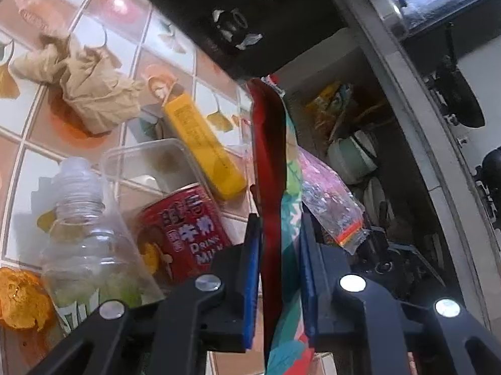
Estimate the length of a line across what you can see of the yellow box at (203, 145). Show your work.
Physical size ≈ 11.3 cm
Endpoints: (172, 99), (236, 195)
Size in the image = sqrt((236 - 172)^2 + (195 - 99)^2) = 115 px
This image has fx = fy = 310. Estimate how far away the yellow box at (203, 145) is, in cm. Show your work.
Depth = focal length * physical size / size in the image = 310 * 11.3 / 115 = 30.5 cm
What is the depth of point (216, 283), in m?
0.079
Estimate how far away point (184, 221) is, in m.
0.234
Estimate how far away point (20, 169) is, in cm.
20.3
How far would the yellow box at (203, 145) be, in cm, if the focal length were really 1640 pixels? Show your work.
Depth = focal length * physical size / size in the image = 1640 * 11.3 / 115 = 161.1 cm
